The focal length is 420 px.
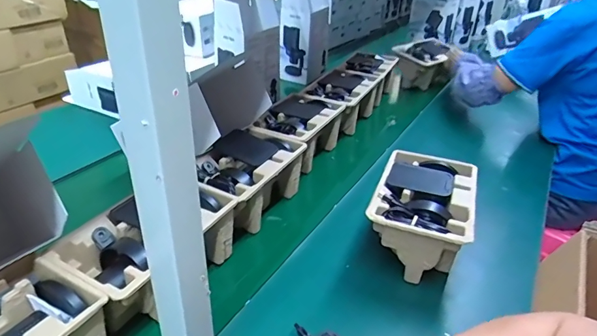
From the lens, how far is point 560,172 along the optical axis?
1.05 meters

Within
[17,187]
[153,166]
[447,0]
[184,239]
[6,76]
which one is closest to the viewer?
[153,166]

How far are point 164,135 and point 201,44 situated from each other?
0.95 metres

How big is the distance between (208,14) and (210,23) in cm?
2.5

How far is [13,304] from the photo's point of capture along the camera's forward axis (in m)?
0.47

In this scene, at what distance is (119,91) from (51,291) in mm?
301

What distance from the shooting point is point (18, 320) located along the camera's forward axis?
1.534ft

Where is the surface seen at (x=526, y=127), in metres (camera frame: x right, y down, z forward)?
(0.588, -0.105, 1.093)

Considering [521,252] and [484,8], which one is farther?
[484,8]

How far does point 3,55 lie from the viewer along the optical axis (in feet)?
5.86

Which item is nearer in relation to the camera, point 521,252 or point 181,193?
point 181,193

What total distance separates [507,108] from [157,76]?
1.04 m

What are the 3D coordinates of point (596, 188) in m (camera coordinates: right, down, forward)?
(0.720, 0.050, 1.022)

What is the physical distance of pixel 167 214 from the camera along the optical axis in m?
0.34

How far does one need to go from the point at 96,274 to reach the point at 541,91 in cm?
104.7

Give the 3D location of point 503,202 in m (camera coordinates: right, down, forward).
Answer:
(0.403, 0.069, 0.831)

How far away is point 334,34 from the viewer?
1.76m

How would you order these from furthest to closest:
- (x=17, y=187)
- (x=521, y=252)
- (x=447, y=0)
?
1. (x=447, y=0)
2. (x=521, y=252)
3. (x=17, y=187)

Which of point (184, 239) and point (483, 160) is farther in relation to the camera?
point (483, 160)

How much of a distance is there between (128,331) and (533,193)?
0.86m

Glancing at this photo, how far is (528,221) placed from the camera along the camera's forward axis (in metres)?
0.80

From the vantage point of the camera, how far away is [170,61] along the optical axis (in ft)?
0.99

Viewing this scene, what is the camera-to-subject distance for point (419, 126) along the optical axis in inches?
45.72
